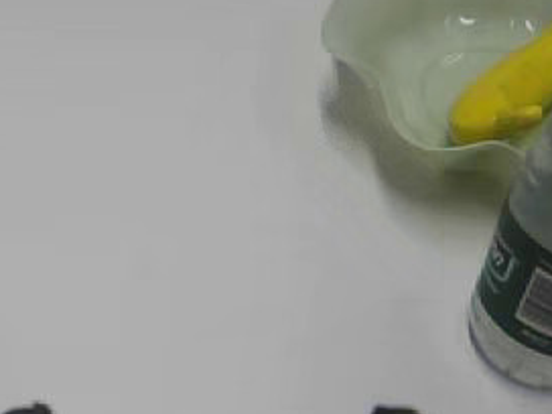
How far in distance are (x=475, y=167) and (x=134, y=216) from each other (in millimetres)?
162

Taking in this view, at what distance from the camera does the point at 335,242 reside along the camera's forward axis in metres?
0.468

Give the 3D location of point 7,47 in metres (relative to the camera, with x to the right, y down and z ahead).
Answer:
(-0.150, -0.089, 0.547)

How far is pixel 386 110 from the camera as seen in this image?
1.536 feet

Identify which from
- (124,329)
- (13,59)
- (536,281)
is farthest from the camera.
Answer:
(13,59)

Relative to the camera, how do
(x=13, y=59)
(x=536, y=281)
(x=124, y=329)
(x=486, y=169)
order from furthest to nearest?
(x=13, y=59)
(x=486, y=169)
(x=124, y=329)
(x=536, y=281)

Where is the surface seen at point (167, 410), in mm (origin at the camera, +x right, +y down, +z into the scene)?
(-43, 82, 397)

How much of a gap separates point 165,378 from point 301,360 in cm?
5.8

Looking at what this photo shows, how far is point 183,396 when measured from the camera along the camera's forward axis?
40.2cm

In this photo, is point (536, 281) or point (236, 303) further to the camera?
point (236, 303)

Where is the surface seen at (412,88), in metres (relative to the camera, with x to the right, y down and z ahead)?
(0.073, -0.064, 0.548)

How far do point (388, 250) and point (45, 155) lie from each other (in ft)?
0.572

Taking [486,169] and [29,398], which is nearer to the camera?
[29,398]

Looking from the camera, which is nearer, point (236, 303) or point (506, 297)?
point (506, 297)

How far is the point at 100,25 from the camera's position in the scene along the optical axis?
0.569 metres

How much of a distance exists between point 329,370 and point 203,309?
6.0 centimetres

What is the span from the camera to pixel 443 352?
1.412 feet

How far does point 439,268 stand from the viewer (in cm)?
46.3

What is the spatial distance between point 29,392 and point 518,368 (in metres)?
0.197

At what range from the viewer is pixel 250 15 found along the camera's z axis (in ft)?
1.925

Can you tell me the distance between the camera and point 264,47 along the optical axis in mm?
566

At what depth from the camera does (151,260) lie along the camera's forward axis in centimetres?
44.9

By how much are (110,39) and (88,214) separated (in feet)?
0.448
